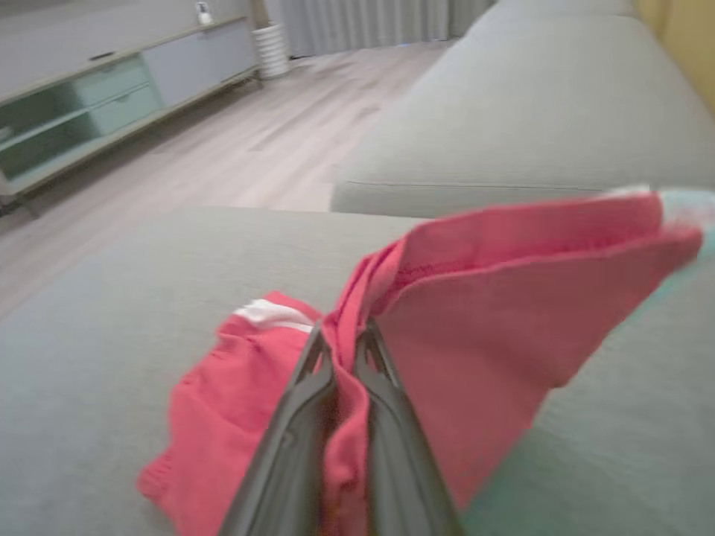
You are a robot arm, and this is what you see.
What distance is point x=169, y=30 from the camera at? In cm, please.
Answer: 259.5 cm
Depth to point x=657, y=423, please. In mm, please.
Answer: 181 mm
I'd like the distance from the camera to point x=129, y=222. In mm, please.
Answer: 1457 mm
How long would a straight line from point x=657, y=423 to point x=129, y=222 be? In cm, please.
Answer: 169.2 cm
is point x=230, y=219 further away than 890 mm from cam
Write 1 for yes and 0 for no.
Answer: 0
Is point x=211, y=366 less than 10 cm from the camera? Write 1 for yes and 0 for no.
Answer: 0
